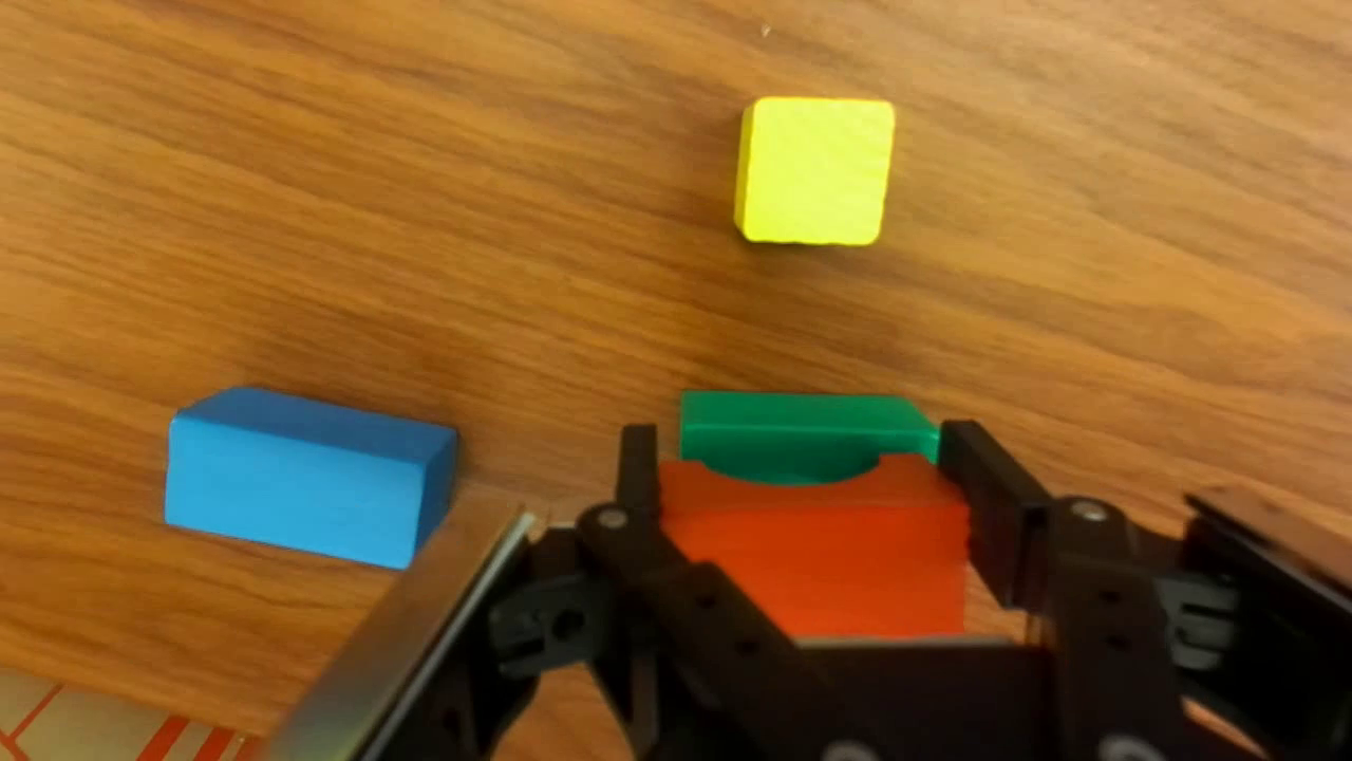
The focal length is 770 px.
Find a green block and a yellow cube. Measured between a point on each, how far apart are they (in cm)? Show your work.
Green block: pixel (803, 412), depth: about 18.5 cm
Yellow cube: pixel (817, 170), depth: about 16.3 cm
Gap in the image plane: about 5.2 cm
Depth gap = 18.5 - 16.3 = 2.2 cm
Distance = sqrt(gap in the image plane^2 + depth gap^2) = sqrt(5.2^2 + 2.2^2) = 5.6 cm
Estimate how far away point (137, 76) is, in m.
0.19
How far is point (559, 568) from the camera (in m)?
0.12
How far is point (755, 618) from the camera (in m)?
0.09
